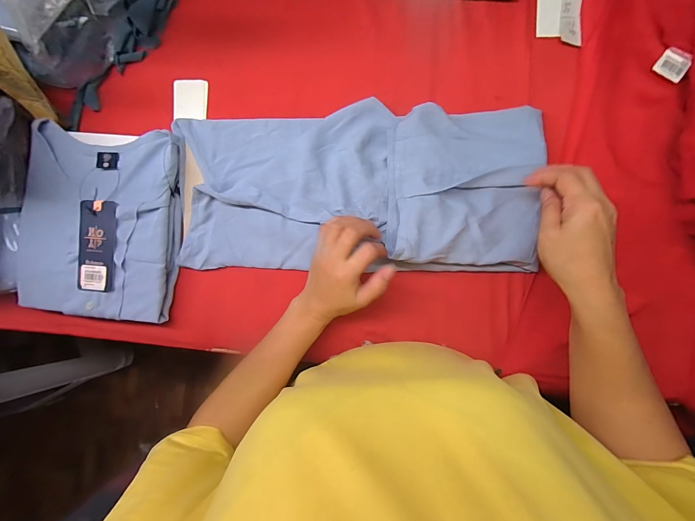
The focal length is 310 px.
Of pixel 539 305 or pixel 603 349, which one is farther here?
pixel 539 305

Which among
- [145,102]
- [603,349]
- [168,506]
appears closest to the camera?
[168,506]

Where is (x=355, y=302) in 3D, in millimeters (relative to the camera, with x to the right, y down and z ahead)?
(10, 48, 345)

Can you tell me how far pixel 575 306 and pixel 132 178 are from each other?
1.783ft

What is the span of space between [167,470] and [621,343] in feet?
1.364

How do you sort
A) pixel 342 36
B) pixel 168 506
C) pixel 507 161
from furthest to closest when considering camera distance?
pixel 342 36, pixel 507 161, pixel 168 506

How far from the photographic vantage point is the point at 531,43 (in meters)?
0.383

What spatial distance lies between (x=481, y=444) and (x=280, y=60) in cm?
49.5

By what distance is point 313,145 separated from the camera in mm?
397

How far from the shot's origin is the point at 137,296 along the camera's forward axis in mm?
411

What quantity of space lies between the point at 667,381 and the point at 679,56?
395 millimetres

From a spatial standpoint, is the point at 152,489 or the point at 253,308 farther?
the point at 253,308

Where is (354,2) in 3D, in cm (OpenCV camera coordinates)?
(1.0, -34.5, 40.8)

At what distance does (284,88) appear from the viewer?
0.435 meters

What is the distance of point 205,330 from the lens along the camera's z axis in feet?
1.446

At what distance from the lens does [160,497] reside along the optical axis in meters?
0.241

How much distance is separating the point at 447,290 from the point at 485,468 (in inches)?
9.40

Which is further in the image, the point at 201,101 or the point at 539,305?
the point at 201,101

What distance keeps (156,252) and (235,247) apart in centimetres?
10.0

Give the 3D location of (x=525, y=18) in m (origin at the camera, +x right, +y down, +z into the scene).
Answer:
(0.223, -0.305, 0.384)

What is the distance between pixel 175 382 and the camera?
1.468 metres

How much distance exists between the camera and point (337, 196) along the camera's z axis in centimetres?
38.5

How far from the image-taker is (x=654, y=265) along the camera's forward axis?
38.0 cm
